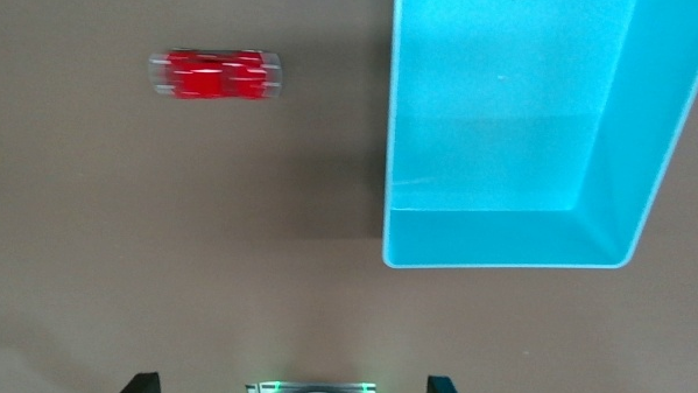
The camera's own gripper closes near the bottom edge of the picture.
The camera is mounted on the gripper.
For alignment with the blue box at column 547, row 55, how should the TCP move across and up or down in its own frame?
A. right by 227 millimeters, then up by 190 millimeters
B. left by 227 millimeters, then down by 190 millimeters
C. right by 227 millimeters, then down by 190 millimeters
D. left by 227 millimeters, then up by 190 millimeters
A
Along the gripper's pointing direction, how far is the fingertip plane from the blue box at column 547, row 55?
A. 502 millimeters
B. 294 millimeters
B
